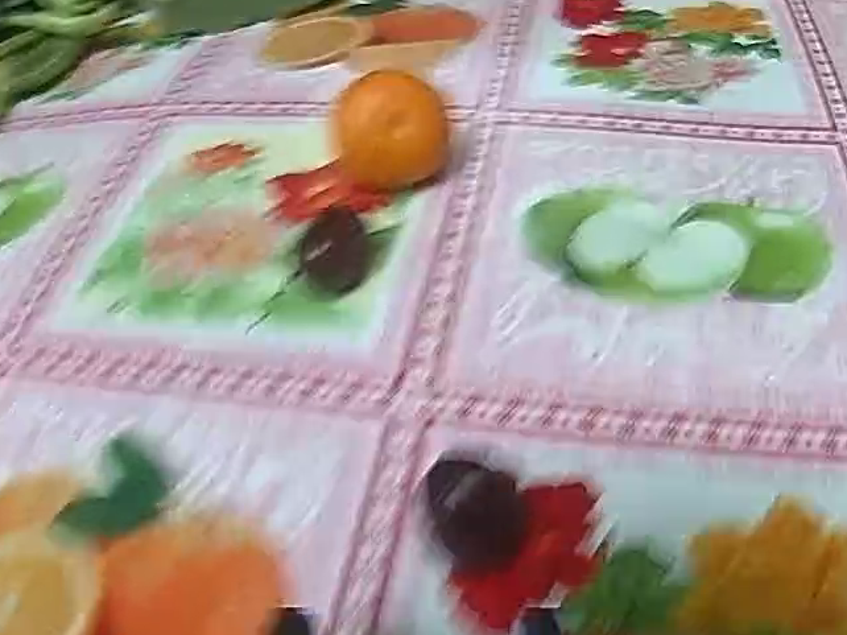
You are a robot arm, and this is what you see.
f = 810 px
Real-world size check: the orange near x=387, y=116 or the dark fruit near x=475, y=503, which is smaller?
the dark fruit
Within the camera frame, is the orange near x=387, y=116 situated up or down from the dark fruit near x=475, y=503?
up
